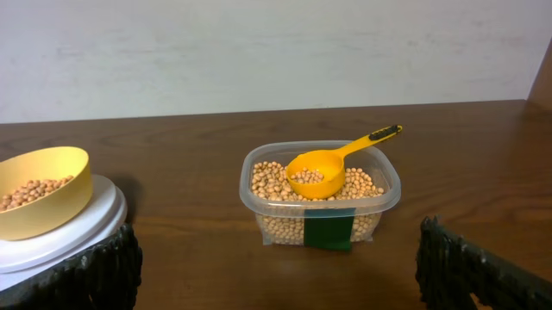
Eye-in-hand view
is the gripper right of the bowl @ (x=54, y=163)
=> yes
What distance lies between the scoop and the tips of the gripper, in mm?
=> 224mm
From where this photo was taken, how far away is the bowl @ (x=54, y=163), in mm?
=> 332mm
